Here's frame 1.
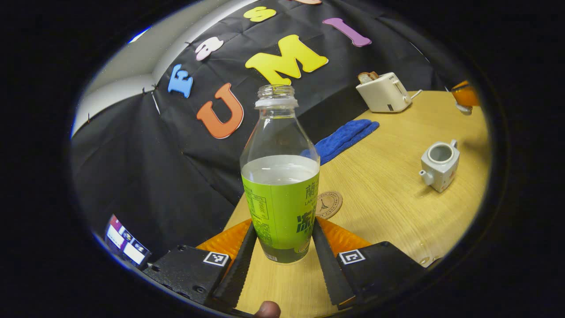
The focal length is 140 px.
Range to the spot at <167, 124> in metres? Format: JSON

{"estimate_m": 0.670}

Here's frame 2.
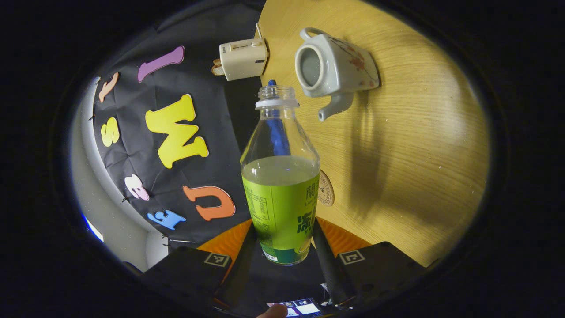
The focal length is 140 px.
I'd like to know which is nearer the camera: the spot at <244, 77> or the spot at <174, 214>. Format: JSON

{"estimate": "spot at <244, 77>"}

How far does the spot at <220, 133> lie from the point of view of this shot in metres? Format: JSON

{"estimate_m": 0.544}

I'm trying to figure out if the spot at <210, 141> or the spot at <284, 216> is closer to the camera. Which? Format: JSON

{"estimate": "spot at <284, 216>"}

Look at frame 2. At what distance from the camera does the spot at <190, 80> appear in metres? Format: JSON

{"estimate_m": 0.423}

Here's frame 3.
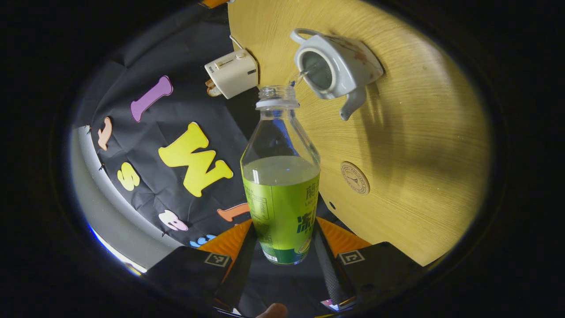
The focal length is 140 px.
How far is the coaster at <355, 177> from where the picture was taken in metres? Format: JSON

{"estimate_m": 0.289}

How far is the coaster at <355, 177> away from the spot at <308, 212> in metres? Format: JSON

{"estimate_m": 0.239}

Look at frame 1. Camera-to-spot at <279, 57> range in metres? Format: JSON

{"estimate_m": 0.472}

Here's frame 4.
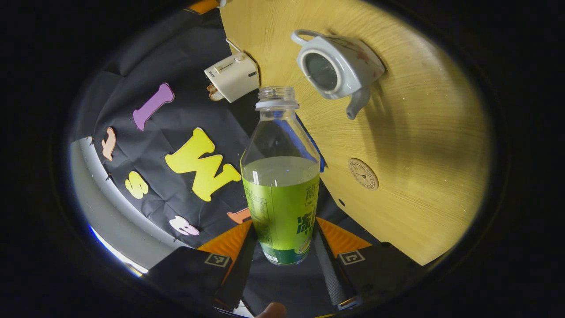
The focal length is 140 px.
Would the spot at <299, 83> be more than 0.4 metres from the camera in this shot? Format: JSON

{"estimate": false}

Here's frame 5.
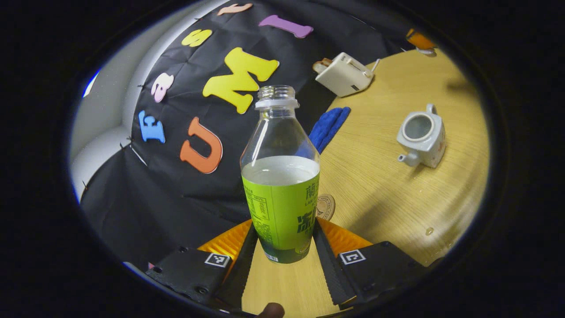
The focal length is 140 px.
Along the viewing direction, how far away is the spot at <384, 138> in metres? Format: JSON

{"estimate_m": 0.200}

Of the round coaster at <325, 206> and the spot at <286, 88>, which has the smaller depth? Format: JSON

{"estimate": "spot at <286, 88>"}

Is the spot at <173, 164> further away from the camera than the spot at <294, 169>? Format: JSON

{"estimate": true}

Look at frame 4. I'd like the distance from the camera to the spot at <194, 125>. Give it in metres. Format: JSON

{"estimate_m": 0.521}

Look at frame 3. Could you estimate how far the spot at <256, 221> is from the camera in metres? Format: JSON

{"estimate_m": 0.108}

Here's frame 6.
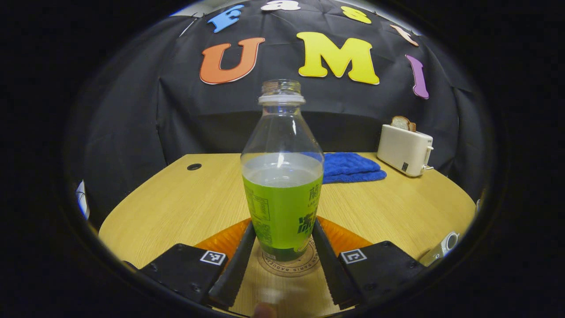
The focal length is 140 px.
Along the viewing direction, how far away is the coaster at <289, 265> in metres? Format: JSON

{"estimate_m": 0.119}

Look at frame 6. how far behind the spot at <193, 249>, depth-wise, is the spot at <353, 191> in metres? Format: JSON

{"estimate_m": 0.194}

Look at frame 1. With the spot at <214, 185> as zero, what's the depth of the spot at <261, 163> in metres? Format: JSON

{"estimate_m": -0.668}

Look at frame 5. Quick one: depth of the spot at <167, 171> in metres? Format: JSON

{"estimate_m": 0.671}

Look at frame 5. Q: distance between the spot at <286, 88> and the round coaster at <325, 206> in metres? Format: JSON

{"estimate_m": 0.236}

